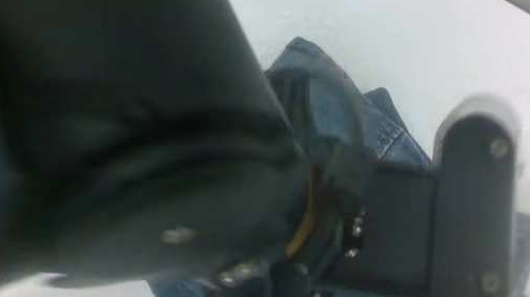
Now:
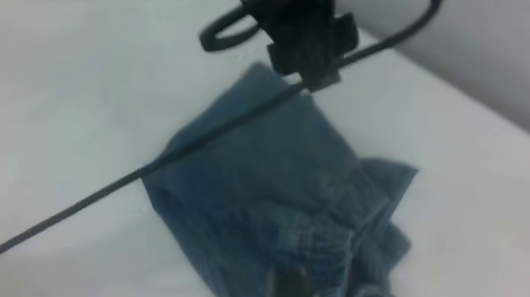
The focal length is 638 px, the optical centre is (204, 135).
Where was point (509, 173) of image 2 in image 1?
out of view
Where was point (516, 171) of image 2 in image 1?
out of view
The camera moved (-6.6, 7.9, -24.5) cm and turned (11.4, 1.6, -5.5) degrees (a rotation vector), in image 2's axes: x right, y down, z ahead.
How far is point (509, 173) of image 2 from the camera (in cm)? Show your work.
Match in image 1: out of view, so can't triangulate
Estimated depth: about 70.4 cm
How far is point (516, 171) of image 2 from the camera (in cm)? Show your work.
Match in image 1: out of view, so can't triangulate
Estimated depth: about 70.5 cm
